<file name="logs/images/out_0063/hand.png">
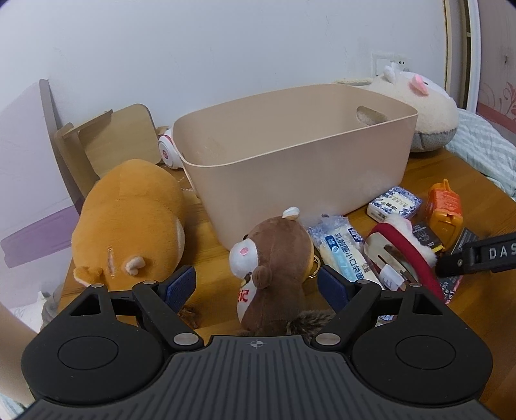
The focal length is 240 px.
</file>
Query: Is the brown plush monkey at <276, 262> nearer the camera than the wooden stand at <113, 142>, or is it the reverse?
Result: the brown plush monkey
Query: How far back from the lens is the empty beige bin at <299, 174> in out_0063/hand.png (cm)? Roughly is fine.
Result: 20 cm
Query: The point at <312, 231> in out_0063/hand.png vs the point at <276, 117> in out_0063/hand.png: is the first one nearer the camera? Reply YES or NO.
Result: YES
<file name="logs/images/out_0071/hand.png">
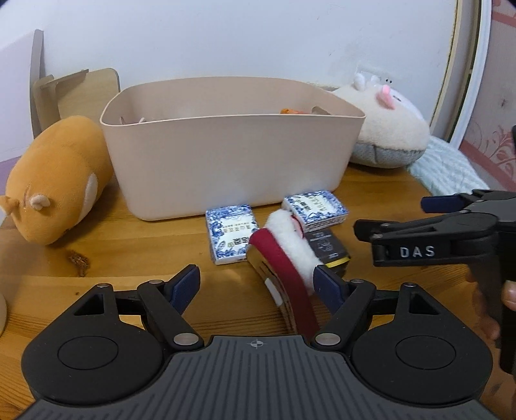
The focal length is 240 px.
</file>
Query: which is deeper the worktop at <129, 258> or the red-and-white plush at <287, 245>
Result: the worktop
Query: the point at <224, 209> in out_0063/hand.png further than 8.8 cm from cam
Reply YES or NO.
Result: YES
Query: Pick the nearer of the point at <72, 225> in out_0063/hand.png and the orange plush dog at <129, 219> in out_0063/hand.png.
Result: the orange plush dog at <129, 219> in out_0063/hand.png
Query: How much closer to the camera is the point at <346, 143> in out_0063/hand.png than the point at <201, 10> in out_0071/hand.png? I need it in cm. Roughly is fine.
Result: 16 cm
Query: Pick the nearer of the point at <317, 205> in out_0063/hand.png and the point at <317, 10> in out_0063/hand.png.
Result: the point at <317, 205> in out_0063/hand.png
